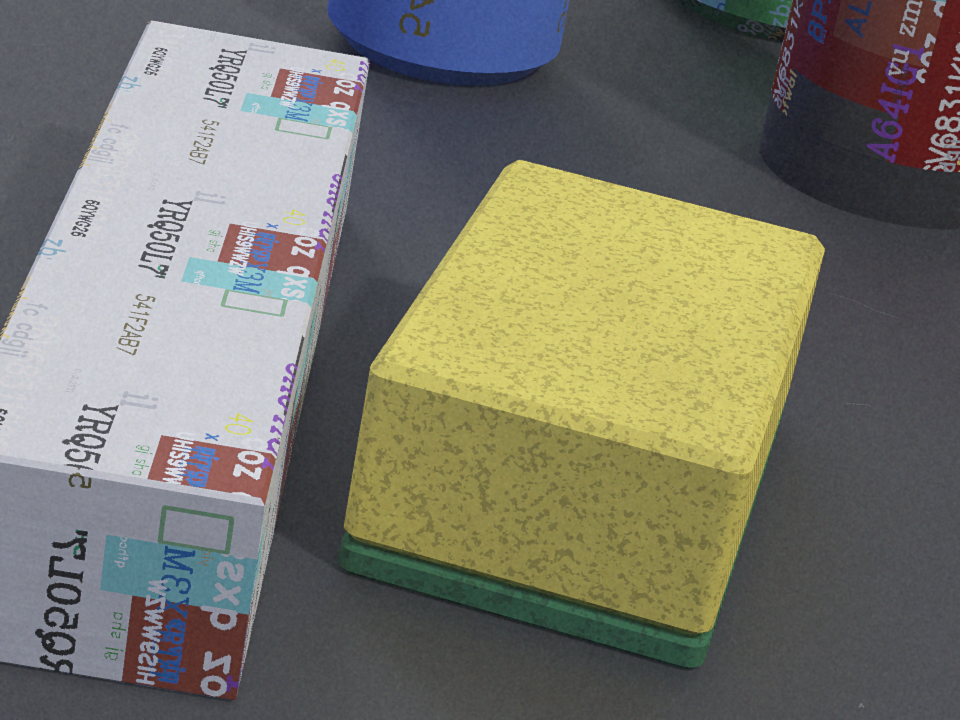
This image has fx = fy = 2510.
> Quick check: how far is the box at (170, 359) from the sponge at (582, 412)?
66 millimeters.
> depth of the sponge at (582, 412)
400 millimeters.
> Could you tell me how far apart pixel (632, 469) and pixel (628, 391) really are?
16 millimeters.
> How far away from the viewer does the box at (170, 359) sit?
401 millimeters.
> Let me know the depth of pixel (188, 666).
382 millimeters.
> Check if pixel (957, 78) is closer to camera than pixel (173, 482). Write 1 for yes and 0 for no.
0
> How much further away from here is pixel (447, 37) than pixel (107, 540)?
242 millimeters.
